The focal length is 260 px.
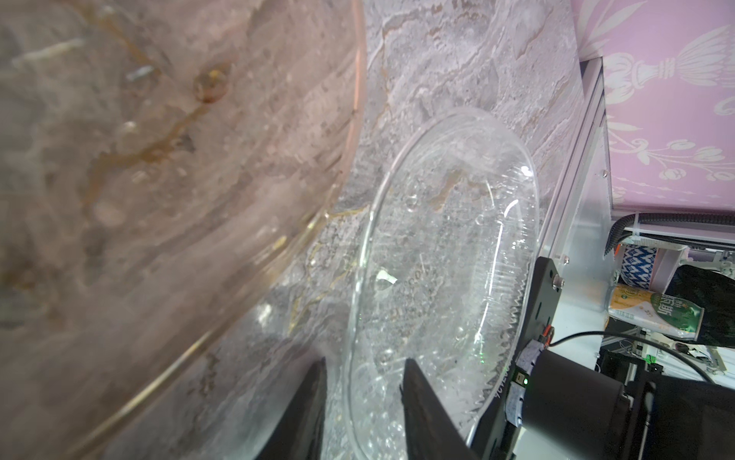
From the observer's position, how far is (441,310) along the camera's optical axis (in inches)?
5.69

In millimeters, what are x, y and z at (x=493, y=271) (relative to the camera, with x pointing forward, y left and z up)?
(179, -89, -30)

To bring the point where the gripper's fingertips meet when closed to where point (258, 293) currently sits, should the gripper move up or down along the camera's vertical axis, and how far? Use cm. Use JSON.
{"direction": "up", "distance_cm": 3.2}

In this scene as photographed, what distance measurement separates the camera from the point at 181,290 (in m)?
0.066

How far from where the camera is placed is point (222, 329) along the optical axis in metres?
0.074

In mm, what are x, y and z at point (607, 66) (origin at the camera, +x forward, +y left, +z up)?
(282, -267, 163)

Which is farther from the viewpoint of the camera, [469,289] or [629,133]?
[629,133]

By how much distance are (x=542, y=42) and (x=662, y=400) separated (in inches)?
9.15

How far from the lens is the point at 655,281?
478mm

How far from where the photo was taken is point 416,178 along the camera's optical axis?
0.116 meters

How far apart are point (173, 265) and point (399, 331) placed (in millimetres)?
96

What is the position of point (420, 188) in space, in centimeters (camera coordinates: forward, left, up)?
(11.9, -2.6, 1.6)

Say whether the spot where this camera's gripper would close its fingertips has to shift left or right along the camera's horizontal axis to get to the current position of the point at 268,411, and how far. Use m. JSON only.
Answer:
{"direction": "left", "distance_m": 0.031}

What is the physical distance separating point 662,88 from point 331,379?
42.1 cm

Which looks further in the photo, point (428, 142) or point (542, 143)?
point (542, 143)

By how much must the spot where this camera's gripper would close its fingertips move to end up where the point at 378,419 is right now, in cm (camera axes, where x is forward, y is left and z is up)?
(2.9, -0.8, -3.5)

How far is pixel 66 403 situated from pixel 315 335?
0.060 meters

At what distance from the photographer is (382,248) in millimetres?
109

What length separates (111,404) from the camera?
0.197 feet

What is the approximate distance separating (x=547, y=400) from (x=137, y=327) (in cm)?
24.7

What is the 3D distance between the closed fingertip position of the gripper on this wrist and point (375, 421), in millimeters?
45

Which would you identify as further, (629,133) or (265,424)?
(629,133)

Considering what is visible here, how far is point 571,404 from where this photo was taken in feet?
0.593

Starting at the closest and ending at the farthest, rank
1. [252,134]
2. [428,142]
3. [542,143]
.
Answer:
[252,134] → [428,142] → [542,143]

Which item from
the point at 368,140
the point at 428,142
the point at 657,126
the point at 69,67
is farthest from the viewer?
the point at 657,126

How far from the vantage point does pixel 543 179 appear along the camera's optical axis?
0.710ft

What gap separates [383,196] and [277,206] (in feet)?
0.144
